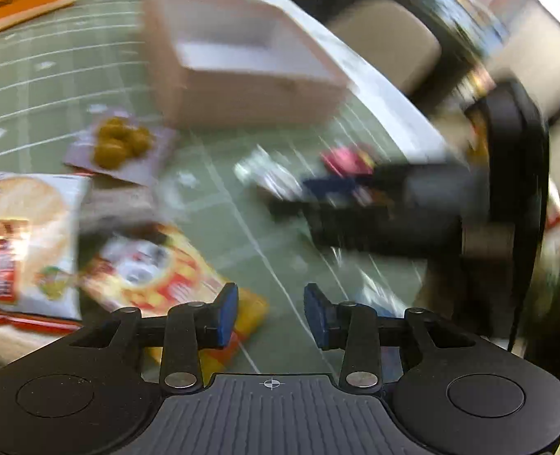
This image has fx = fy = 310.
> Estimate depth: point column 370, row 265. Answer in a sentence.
Point column 370, row 265 appears at a camera distance of 24.9 cm.
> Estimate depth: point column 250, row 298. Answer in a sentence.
Point column 250, row 298 appears at a camera distance of 17.5 cm.
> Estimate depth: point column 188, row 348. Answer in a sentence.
Point column 188, row 348 appears at a camera distance of 7.3 cm.
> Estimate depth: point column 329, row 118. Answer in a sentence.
Point column 329, row 118 appears at a camera distance of 30.9 cm.
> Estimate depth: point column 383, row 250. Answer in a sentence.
Point column 383, row 250 appears at a camera distance of 14.2 cm.
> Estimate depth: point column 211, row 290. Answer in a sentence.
Point column 211, row 290 appears at a camera distance of 16.2 cm.
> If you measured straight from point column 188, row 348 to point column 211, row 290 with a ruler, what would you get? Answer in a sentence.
Going straight from point column 188, row 348 to point column 211, row 290 covers 9.0 cm.
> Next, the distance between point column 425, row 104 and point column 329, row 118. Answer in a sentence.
Point column 329, row 118 lies at a distance from point column 425, row 104 of about 185.0 cm.
